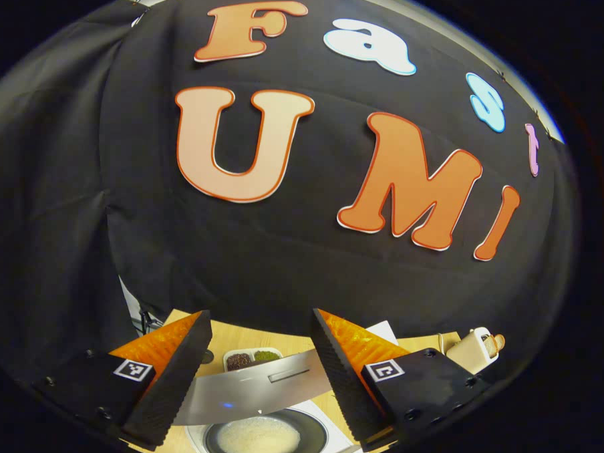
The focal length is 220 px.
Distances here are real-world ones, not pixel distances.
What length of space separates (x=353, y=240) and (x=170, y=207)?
425 mm

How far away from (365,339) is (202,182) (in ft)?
1.346

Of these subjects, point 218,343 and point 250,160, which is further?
point 218,343

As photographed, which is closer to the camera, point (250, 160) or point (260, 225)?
point (250, 160)

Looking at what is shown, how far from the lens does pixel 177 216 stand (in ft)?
1.417

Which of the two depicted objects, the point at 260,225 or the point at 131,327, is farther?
the point at 131,327

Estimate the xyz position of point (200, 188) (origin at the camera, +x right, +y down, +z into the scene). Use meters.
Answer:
(-0.206, -0.091, 0.394)

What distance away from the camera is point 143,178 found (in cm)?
39.2

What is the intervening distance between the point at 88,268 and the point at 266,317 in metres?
0.596

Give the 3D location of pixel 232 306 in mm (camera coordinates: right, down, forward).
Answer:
(-190, 263, 550)

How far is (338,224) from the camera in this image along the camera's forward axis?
0.428 meters

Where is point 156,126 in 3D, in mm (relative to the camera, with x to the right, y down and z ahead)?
(-302, -252, 334)

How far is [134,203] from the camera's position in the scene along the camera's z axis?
424 millimetres

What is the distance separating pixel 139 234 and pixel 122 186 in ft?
0.540

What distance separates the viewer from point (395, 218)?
1.385 ft

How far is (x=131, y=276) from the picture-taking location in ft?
1.780

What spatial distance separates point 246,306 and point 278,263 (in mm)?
202

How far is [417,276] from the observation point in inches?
19.62

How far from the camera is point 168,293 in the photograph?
59.8cm

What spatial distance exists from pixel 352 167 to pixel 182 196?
358mm

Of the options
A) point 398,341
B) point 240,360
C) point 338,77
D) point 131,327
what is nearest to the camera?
point 338,77

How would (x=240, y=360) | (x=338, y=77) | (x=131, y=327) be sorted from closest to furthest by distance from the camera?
(x=338, y=77) < (x=240, y=360) < (x=131, y=327)

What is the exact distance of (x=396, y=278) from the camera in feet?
1.638
